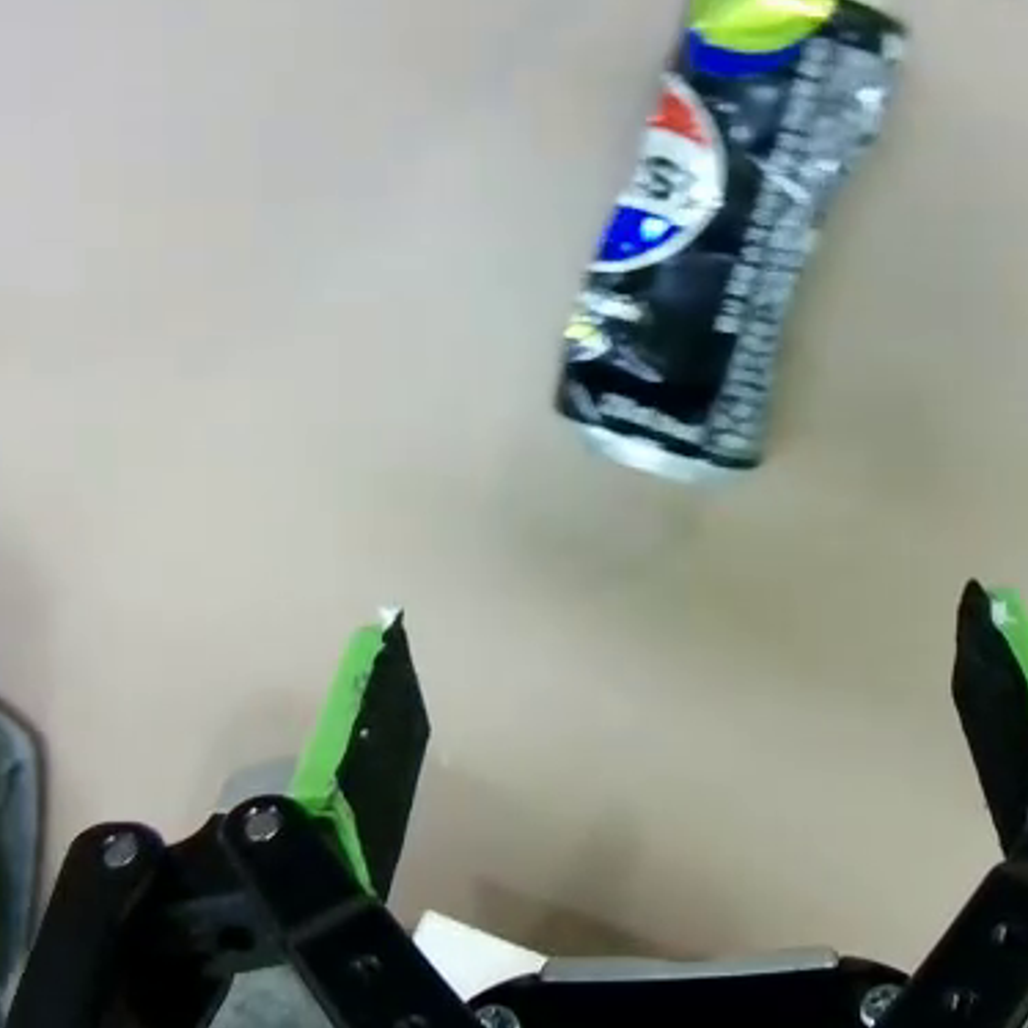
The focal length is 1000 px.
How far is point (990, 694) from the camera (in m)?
0.124
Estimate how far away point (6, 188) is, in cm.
26.3
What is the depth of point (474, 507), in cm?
26.5
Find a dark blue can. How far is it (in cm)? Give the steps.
Position in the image: (727, 221)
Endpoints: (628, 184), (814, 252)
Size in the image = √((814 - 628)² + (252 - 184)²) = 198 px
Physical size ≈ 4.2 cm
Depth = focal length · physical size / size in the image = 1000 · 4.2 / 198 = 21.2 cm
